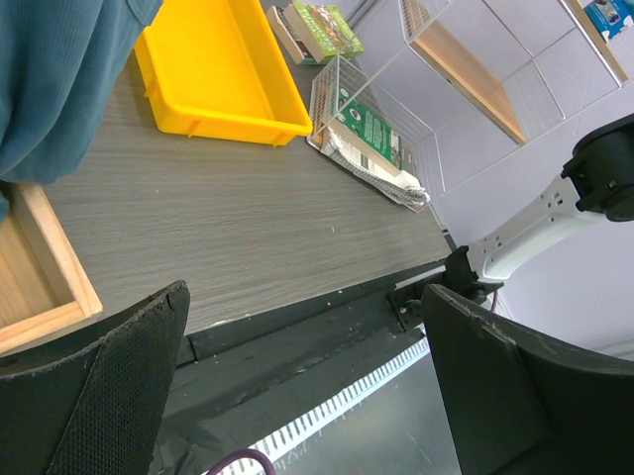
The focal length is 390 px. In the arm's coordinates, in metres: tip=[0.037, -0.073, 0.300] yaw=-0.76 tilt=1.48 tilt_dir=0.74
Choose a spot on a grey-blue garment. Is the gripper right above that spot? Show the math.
Grey-blue garment: at (64, 48)
Where the gripper would land: (111, 405)
Error right in the picture ≈ -0.117 m
Error up in the picture ≈ 0.141 m
Picture right, in the arm's axes = (cos(yaw), sin(yaw)) = (cos(-0.76), sin(-0.76)) = (0.725, -0.689)
Picture up, in the arm's axes = (-sin(yaw), cos(yaw)) = (0.689, 0.725)
Move = error right * picture right + error up * picture up = -0.117 * (0.725, -0.689) + 0.141 * (0.689, 0.725) = (0.012, 0.183) m
New position = tip + move = (0.037, -0.073) + (0.012, 0.183) = (0.049, 0.110) m
Length of the move = sqrt(0.012^2 + 0.183^2) = 0.183 m
Lined up (within 0.02 m)? 0.183 >= 0.02, so no
